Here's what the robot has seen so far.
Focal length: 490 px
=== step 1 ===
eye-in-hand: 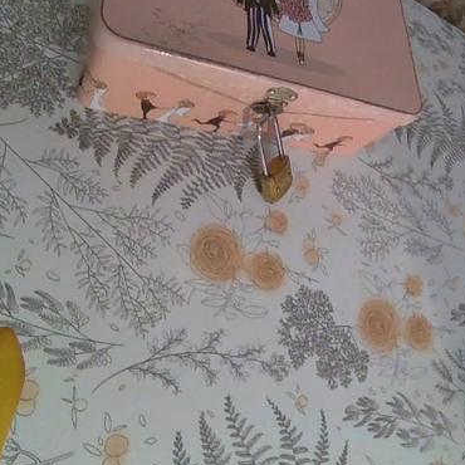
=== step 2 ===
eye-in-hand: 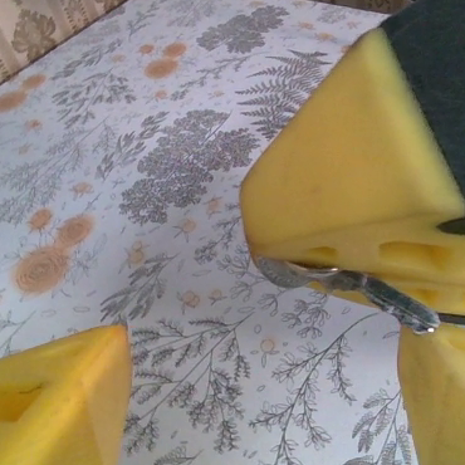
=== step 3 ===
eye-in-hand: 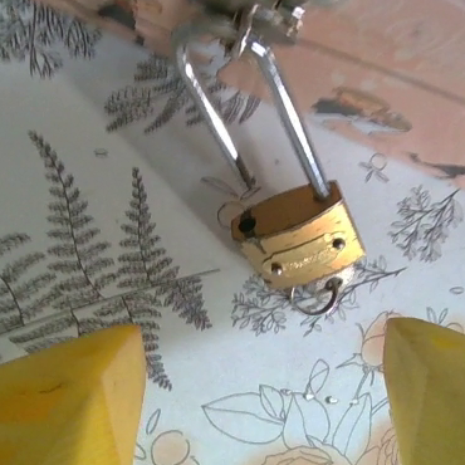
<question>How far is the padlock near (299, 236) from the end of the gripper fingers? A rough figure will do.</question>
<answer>~3 cm</answer>
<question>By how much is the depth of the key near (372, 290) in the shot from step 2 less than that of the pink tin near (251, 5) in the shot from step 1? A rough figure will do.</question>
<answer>24 cm</answer>
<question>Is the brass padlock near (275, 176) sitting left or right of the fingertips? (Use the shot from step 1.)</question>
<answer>right</answer>
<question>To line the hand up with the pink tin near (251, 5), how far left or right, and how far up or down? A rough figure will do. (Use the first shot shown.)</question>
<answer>left by 1 cm; up by 3 cm</answer>
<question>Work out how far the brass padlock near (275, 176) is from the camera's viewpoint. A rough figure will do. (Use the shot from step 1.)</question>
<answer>~36 cm</answer>
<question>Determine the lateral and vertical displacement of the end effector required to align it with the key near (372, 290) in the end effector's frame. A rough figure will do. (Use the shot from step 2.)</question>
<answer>right by 2 cm; up by 2 cm</answer>
